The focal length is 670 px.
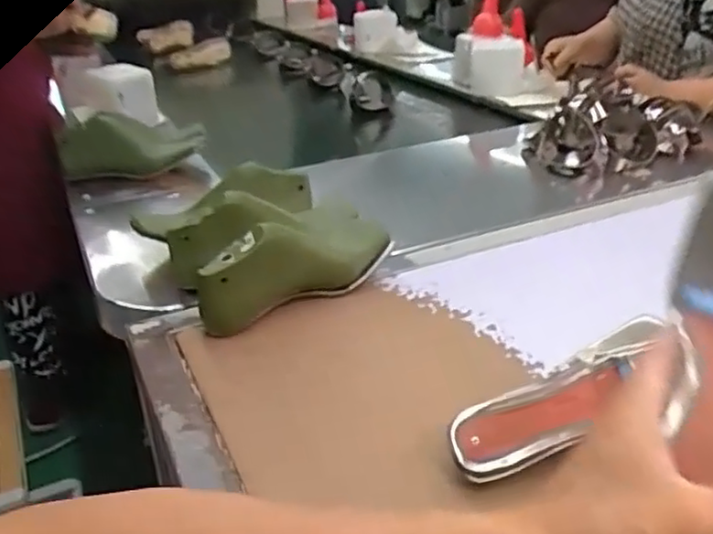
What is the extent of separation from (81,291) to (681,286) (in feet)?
4.365

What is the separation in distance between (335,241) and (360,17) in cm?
143.1

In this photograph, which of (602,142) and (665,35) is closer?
(602,142)

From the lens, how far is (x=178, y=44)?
229.3 centimetres

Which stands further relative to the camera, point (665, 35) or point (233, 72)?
point (233, 72)

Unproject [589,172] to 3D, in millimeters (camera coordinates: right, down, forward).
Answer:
(377, -153, 1091)

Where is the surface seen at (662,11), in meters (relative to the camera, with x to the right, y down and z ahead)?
(0.626, -0.524, 1.381)

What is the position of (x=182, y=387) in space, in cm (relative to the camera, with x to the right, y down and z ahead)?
(-15.9, 11.0, 61.7)

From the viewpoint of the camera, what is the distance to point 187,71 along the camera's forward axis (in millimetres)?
2201

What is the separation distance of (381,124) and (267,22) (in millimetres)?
1071

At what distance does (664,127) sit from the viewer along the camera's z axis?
110.3 centimetres

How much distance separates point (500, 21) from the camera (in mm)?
1738

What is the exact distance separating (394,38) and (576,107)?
90.2 centimetres

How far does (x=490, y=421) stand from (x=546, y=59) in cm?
114.7

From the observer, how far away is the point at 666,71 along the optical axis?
141.1cm

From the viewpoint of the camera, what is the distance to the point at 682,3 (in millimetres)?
1361

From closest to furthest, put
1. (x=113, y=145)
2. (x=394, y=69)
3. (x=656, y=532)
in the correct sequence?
(x=656, y=532)
(x=113, y=145)
(x=394, y=69)

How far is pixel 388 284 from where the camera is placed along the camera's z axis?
785 mm

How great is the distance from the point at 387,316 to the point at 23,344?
3.990ft

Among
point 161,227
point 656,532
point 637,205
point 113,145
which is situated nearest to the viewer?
point 656,532

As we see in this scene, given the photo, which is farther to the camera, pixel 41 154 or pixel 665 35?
pixel 665 35

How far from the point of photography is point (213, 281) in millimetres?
656

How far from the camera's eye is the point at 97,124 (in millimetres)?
1098
